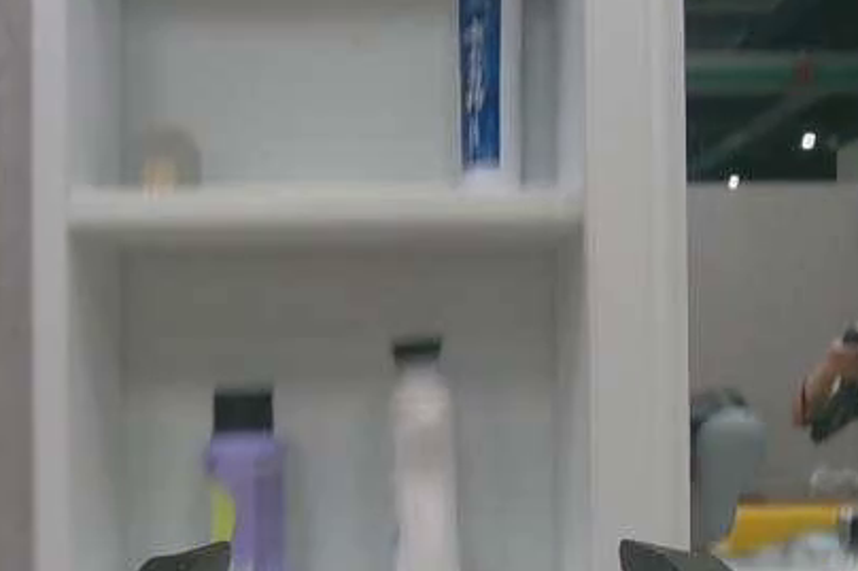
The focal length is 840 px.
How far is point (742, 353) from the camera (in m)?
0.467
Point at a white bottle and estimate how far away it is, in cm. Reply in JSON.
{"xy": [425, 472], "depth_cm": 45.9}
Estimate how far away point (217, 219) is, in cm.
44.2
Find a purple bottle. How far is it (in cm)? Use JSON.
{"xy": [245, 493], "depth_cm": 45.3}
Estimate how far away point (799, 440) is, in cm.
45.5
